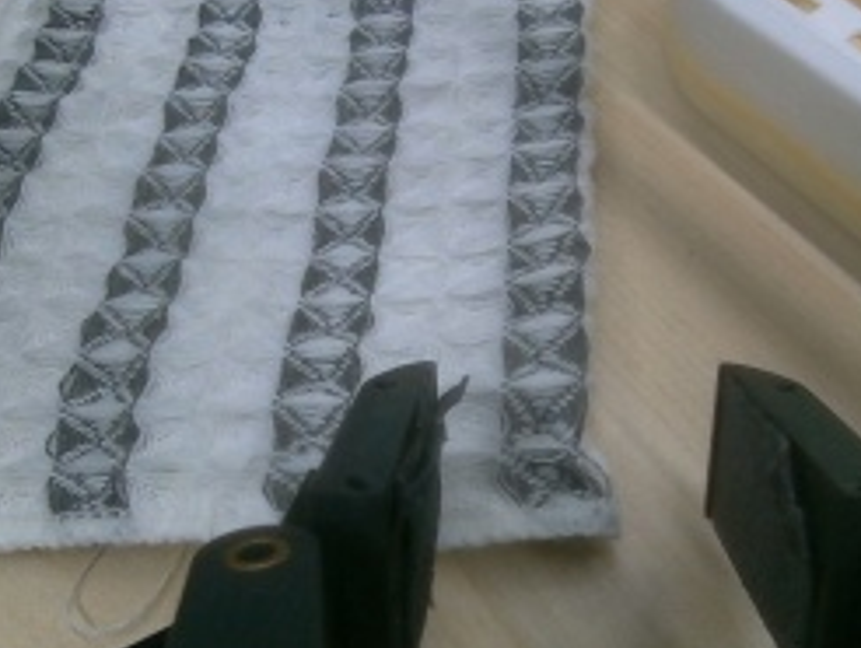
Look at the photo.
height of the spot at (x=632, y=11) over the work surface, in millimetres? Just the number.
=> 0
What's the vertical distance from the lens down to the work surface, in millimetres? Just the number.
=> 113
